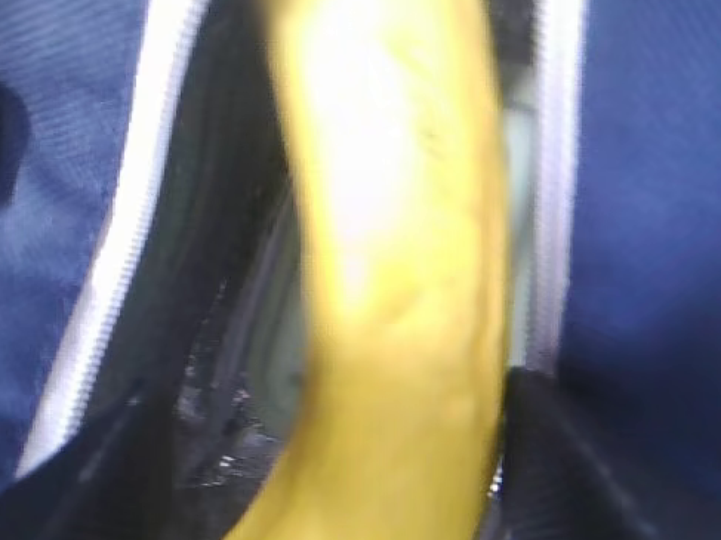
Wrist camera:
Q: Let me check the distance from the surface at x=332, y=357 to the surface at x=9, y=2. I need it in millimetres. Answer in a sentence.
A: Measured point to point, the surface at x=332, y=357 and the surface at x=9, y=2 are 69 mm apart.
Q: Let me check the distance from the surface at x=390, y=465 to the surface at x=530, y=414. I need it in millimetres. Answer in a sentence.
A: Measured point to point, the surface at x=390, y=465 and the surface at x=530, y=414 are 22 mm apart.
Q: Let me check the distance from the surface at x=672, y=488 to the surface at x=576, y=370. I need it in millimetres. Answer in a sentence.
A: Measured point to point, the surface at x=672, y=488 and the surface at x=576, y=370 are 30 mm apart.
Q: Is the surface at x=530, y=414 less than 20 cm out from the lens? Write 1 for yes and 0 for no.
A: 1
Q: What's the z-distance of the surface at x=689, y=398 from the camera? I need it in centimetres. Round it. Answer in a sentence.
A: In this image, the depth of the surface at x=689, y=398 is roughly 11 cm.
